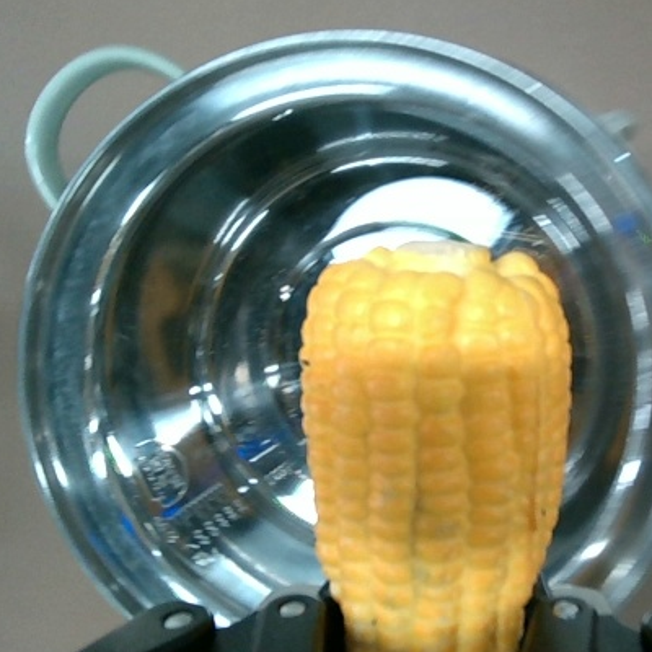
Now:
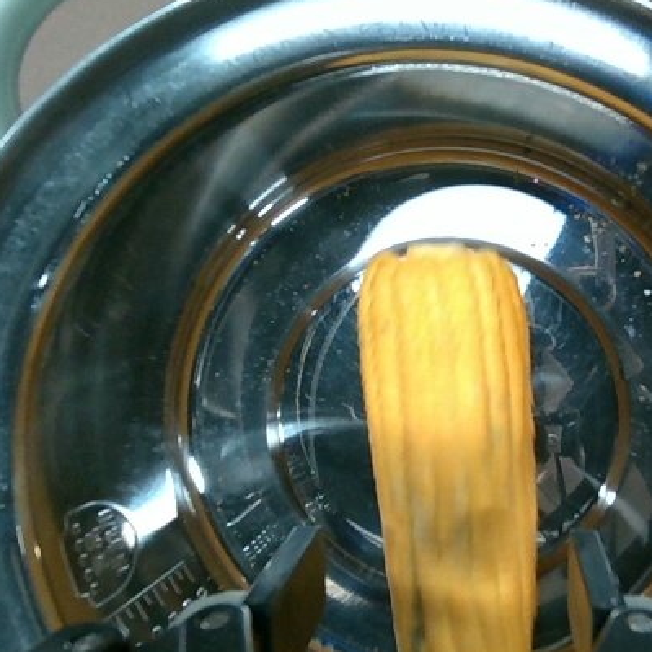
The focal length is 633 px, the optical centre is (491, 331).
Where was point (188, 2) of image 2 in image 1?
[168, 88]
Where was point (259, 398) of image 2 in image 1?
[259, 359]
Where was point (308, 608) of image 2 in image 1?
on the gripper
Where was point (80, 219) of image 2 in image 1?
[116, 241]
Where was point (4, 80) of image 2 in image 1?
[51, 153]
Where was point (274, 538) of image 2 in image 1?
[285, 462]
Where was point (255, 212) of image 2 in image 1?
[235, 219]
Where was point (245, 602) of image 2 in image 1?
on the gripper
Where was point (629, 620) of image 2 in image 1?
on the gripper
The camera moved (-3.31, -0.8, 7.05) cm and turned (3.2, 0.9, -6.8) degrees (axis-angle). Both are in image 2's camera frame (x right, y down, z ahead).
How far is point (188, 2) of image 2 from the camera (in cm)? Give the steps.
Same point in image 1: (168, 88)
Lens distortion: small
Without the rotation = (168, 88) rotated by (-3.2, -0.9, 6.8) degrees = (191, 90)
Disparity in y = 90 - 2 = 88 px
Pixels from centre = 90 - 331 = -241 px
Depth = (focal length · move down - pixels from centre · move ahead) / disparity = (633 · (-0.8) - (-241) · 7.05) / 88 = (-506.4 - (-1699.05)) / 88 = 1192.65 / 88 = 13.6 cm
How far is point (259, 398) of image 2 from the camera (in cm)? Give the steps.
Same point in image 1: (259, 359)
Lens distortion: small
Without the rotation = (259, 359) rotated by (-3.2, -0.9, 6.8) degrees = (243, 366)
Disparity in y = 366 - 398 = -32 px
Pixels from centre = 366 - 331 = 35 px
Depth = (focal length · move down - pixels from centre · move ahead) / disparity = (633 · (-0.8) - 35 · 7.05) / (-32) = (-506.4 - 246.75) / (-32) = -753.15 / (-32) = 23.5 cm
